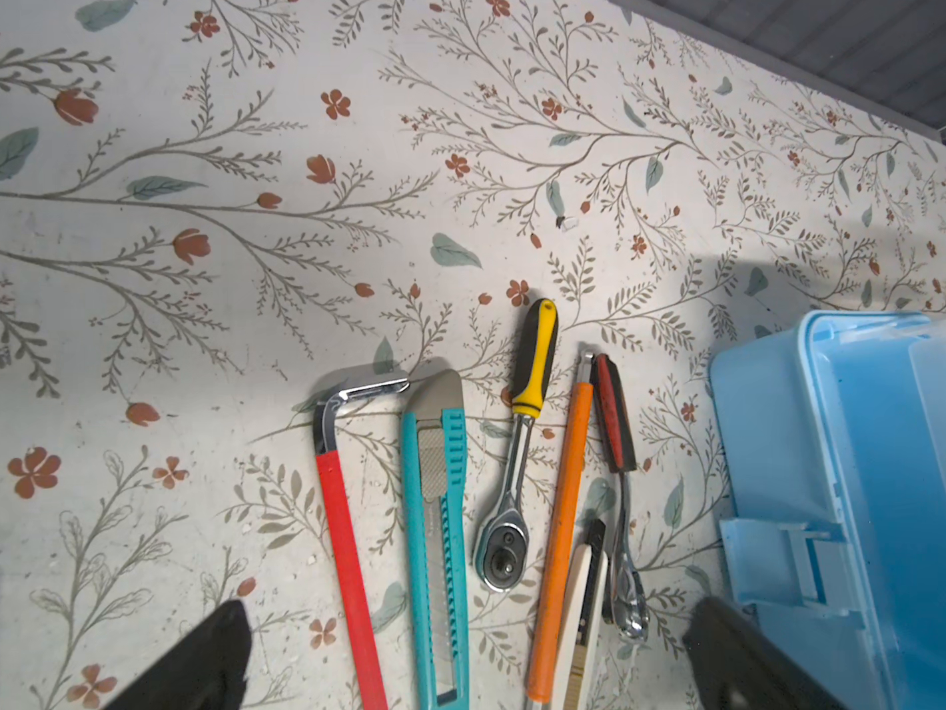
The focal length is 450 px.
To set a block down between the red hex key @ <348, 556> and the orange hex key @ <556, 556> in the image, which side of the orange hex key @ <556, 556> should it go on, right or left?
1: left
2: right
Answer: 1
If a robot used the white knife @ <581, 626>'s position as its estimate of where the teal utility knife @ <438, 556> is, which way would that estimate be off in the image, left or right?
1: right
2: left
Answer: 1
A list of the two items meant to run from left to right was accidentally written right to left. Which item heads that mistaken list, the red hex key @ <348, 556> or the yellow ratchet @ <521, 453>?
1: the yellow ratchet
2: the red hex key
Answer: 1
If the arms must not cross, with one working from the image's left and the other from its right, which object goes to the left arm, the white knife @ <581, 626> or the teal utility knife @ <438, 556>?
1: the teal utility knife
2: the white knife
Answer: 1
